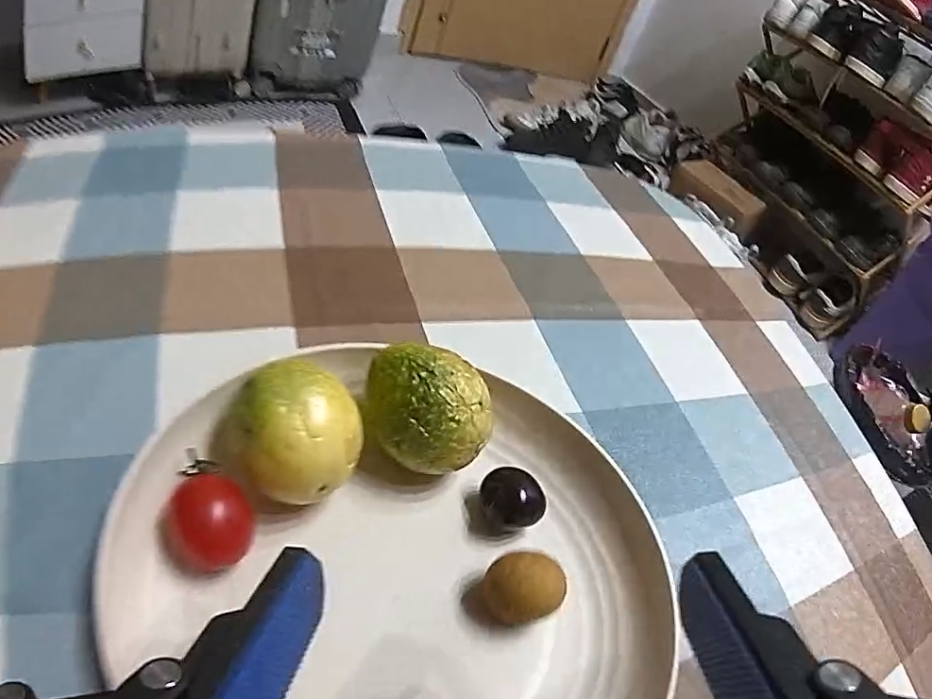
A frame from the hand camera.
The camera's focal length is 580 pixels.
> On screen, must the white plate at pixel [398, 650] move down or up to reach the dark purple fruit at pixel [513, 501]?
up
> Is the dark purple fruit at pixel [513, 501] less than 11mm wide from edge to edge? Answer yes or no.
No
